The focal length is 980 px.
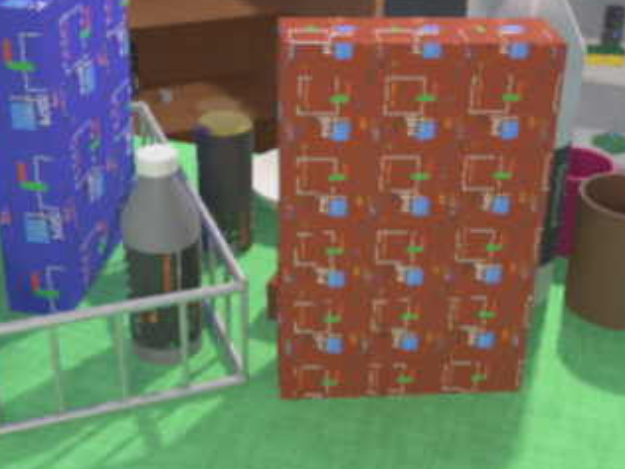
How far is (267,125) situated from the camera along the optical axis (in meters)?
2.38

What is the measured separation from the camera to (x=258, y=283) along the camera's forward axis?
906mm

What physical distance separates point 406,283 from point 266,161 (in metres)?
0.38

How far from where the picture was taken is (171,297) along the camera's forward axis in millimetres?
711

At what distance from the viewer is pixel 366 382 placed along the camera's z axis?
759 millimetres

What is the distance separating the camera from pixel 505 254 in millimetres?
711

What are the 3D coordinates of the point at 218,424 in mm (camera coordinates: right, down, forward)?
(-69, 140, 736)

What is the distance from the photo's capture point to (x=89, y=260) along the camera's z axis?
88.5cm

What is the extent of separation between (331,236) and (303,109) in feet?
0.32

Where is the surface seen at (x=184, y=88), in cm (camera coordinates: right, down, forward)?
(-30.1, -34.6, 230.4)

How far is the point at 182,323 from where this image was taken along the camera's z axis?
2.381ft

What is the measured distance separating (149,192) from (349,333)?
183 mm

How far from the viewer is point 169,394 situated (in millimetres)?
751
